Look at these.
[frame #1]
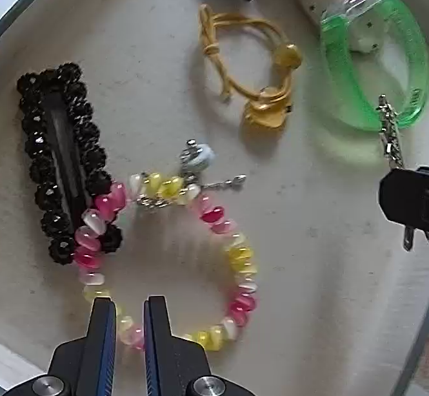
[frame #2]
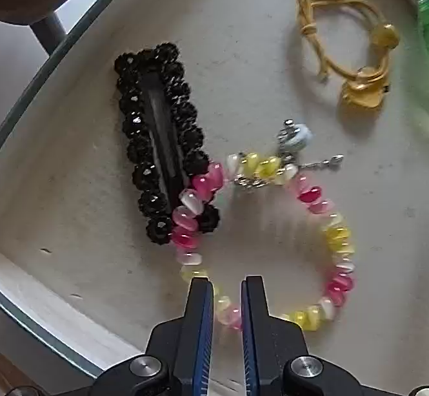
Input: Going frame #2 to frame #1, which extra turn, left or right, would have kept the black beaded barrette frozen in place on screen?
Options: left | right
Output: left
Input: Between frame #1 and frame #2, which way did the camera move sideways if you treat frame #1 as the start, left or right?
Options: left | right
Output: left
